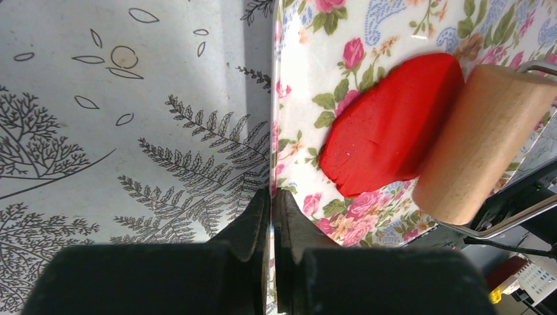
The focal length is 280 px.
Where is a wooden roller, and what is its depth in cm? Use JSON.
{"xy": [505, 98], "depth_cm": 14.3}
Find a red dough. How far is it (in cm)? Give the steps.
Position in the image: (385, 129)
Edge pixels: (332, 180), (462, 77)
Apparent size = sqrt((462 - 332)^2 + (180 - 77)^2) = 166 px
Physical size: about 10.3 cm
Distance = focal length * physical size / apparent size = 280 * 10.3 / 166 = 17.4 cm
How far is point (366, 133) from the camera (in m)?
0.157
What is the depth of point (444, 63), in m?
0.156
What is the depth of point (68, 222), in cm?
10.9
